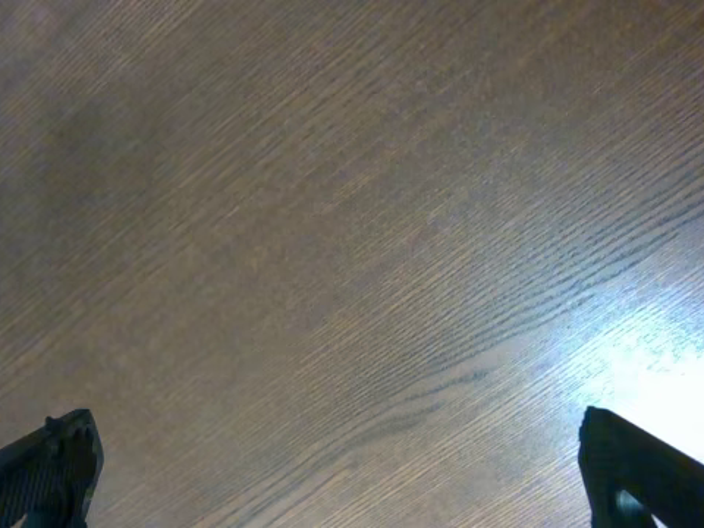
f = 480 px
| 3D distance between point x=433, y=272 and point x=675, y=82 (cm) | 16.9 |
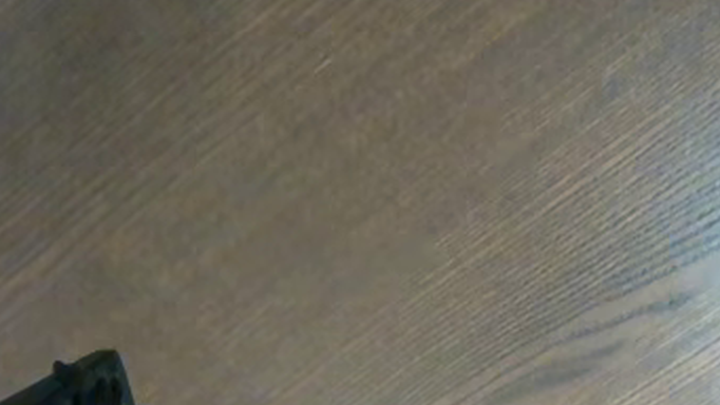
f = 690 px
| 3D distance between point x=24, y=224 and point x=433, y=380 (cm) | 19.3 |
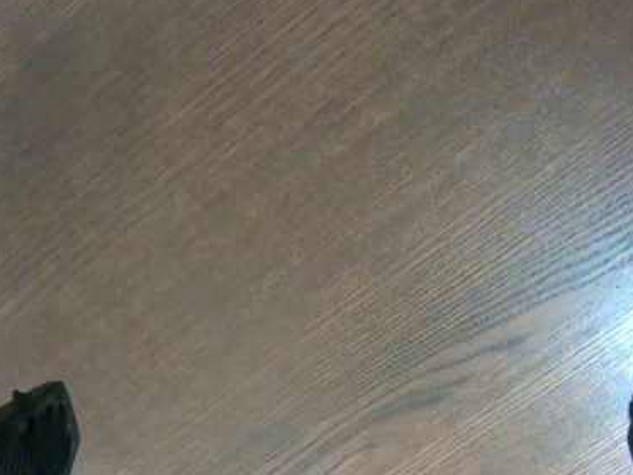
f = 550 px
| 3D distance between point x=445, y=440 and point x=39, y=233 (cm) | 24.3 |
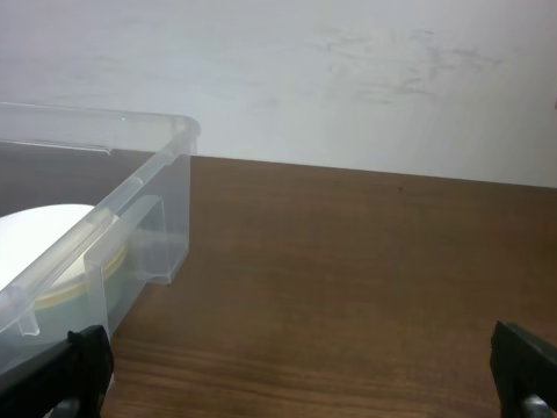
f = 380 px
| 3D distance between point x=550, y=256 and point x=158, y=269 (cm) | 43.1 |
